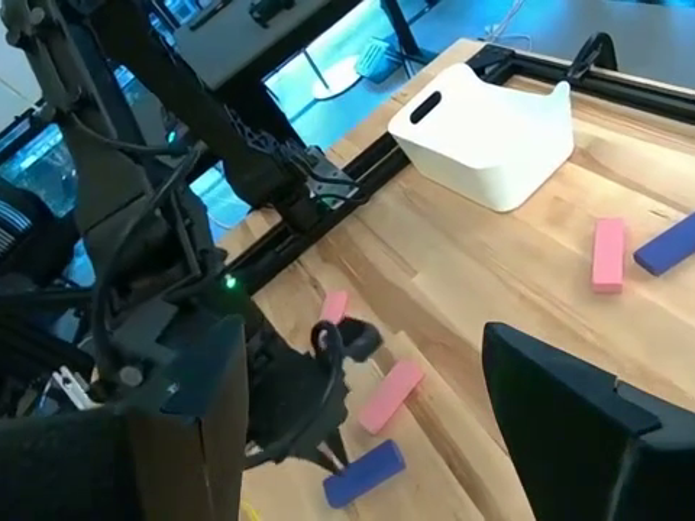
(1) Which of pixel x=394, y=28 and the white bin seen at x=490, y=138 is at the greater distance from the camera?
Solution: pixel x=394, y=28
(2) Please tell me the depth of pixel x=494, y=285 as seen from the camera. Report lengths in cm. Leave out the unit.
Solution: 48.0
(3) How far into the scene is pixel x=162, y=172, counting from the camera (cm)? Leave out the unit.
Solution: 31.9
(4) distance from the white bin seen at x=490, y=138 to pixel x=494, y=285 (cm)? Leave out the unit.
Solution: 22.6
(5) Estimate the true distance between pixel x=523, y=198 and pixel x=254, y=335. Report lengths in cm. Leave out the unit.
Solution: 34.2
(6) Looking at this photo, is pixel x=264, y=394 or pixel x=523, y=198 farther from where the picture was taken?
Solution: pixel x=523, y=198
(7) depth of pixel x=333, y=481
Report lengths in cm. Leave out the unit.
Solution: 42.0
